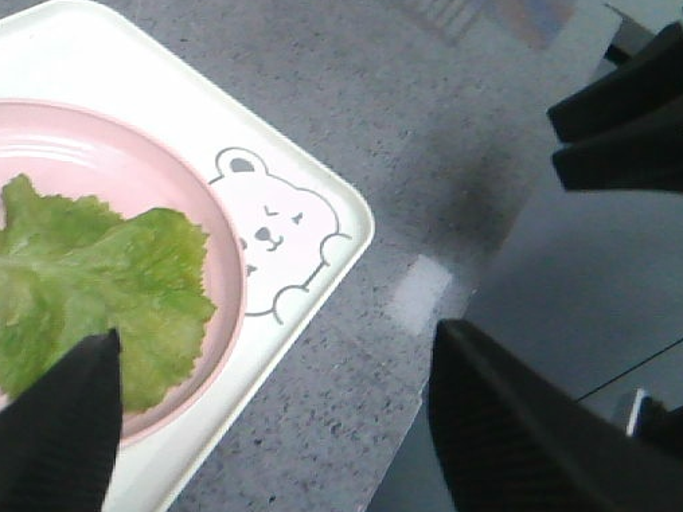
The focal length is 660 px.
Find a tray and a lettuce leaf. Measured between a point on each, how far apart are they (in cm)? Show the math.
Tray: pixel (67, 50), depth ≈ 42.0 cm
Lettuce leaf: pixel (70, 272), depth ≈ 30.1 cm
Difference across the image ≈ 13.4 cm
Depth difference = 42.0 − 30.1 = 11.9 cm
Total distance = √(difference across the image² + depth difference²) = √(13.4² + 11.9²) = 17.9 cm
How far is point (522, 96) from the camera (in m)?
0.58
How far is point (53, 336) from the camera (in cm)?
28.1
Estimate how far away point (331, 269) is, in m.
0.39
